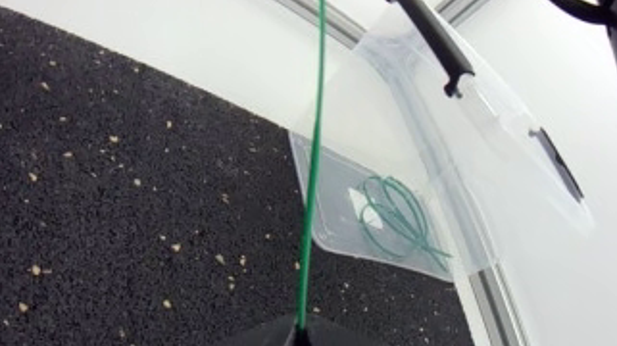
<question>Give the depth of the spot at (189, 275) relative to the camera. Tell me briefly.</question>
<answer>Measured from the camera, the spot at (189, 275) is 25.1 centimeters away.</answer>
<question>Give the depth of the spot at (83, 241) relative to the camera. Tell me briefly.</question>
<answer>Measured from the camera, the spot at (83, 241) is 21.5 centimeters away.</answer>
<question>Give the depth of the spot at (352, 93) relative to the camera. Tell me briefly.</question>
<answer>Measured from the camera, the spot at (352, 93) is 36.1 centimeters away.</answer>
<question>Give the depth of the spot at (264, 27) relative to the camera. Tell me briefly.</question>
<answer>Measured from the camera, the spot at (264, 27) is 57.5 centimeters away.</answer>
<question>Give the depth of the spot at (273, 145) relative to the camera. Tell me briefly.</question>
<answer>Measured from the camera, the spot at (273, 145) is 39.8 centimeters away.</answer>
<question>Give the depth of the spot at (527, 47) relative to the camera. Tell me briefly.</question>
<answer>Measured from the camera, the spot at (527, 47) is 65.7 centimeters away.</answer>
